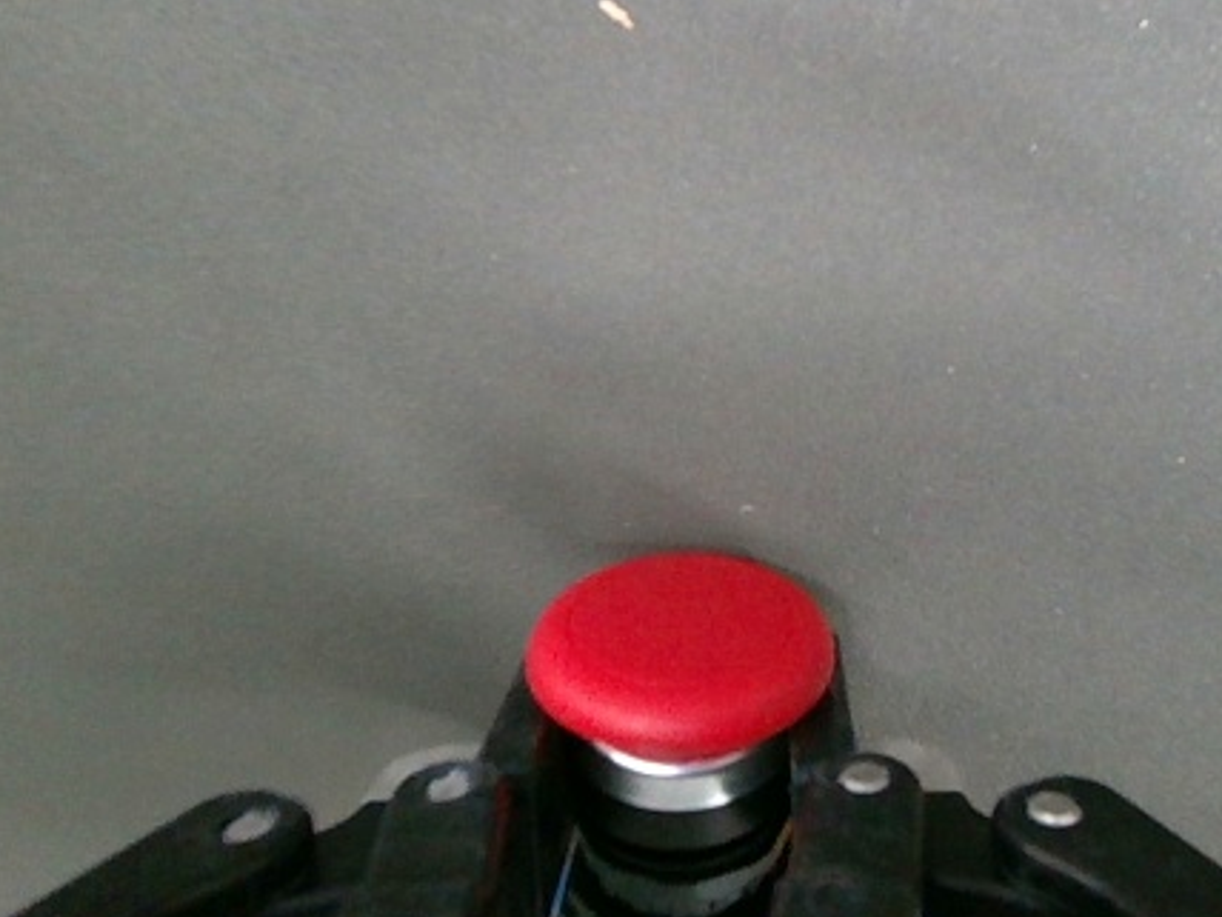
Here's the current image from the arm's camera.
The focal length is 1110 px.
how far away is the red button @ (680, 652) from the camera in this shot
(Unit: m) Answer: 0.131 m
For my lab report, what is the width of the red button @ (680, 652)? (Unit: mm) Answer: 37 mm
